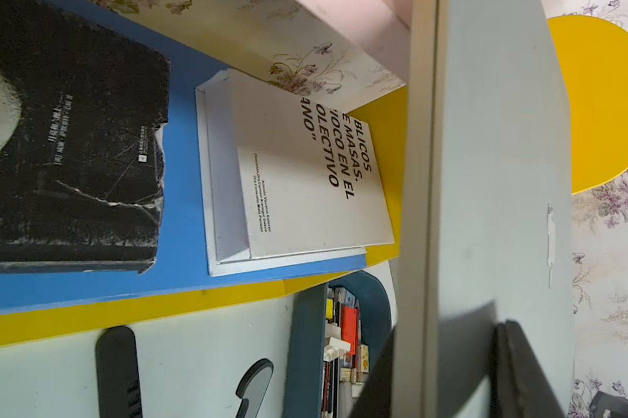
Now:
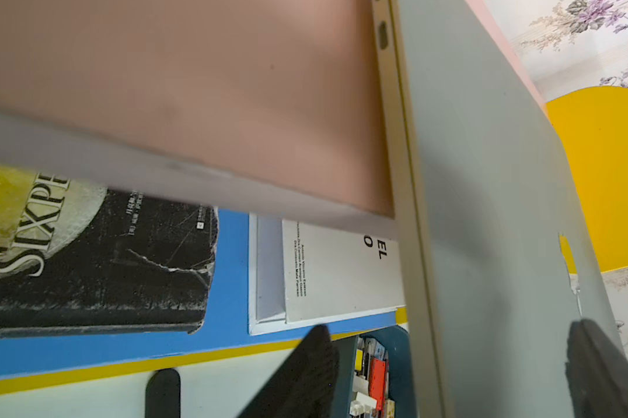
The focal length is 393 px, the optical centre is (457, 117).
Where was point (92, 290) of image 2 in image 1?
[13, 223]
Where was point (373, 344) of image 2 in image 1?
[343, 294]
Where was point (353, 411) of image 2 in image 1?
[327, 356]
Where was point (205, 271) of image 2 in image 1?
[152, 206]
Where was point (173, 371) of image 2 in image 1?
[125, 328]
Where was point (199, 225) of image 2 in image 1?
[142, 158]
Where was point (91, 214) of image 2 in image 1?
[2, 139]
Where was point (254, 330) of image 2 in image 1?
[215, 271]
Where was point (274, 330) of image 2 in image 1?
[238, 271]
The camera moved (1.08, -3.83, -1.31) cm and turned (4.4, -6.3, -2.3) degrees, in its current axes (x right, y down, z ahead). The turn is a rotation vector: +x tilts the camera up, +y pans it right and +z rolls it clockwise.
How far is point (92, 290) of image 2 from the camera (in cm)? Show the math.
Same point in image 1: (13, 223)
Lens distortion: small, but non-square pixels can throw off triangulation
Depth ≈ 23.4 cm
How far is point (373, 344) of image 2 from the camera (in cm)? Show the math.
Same point in image 1: (343, 294)
Lens distortion: small, but non-square pixels can throw off triangulation
Depth ≈ 62.0 cm
